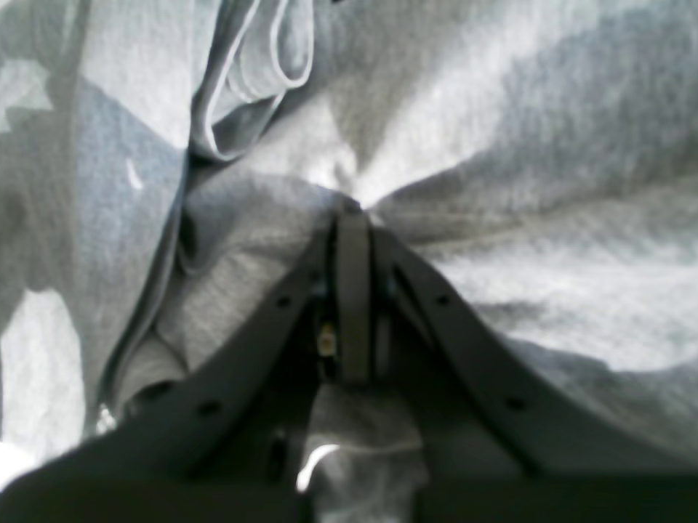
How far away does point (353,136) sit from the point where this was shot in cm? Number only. 11.4
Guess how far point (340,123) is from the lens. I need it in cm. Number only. 11.6
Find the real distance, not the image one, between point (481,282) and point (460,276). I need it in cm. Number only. 0.6
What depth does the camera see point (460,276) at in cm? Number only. 10.3
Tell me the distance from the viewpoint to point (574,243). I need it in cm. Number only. 9.5
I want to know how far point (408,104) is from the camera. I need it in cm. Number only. 10.5
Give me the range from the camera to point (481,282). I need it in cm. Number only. 10.2
